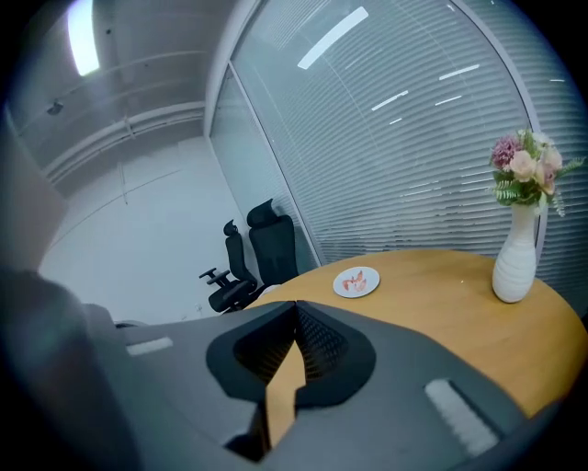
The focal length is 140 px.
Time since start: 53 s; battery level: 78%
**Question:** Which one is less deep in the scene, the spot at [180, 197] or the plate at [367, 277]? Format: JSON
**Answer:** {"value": "plate at [367, 277]"}

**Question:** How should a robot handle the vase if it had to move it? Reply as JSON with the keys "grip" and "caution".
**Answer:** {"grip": "hold the body gently but firmly and keep it upright", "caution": "move slowly so it doesn't tip, and avoid crushing the flowers"}

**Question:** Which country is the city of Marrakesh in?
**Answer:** Morocco

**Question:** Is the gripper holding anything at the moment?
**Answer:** No, it looks empty

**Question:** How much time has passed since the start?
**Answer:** 53 s

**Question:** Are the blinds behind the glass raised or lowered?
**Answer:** Lowered

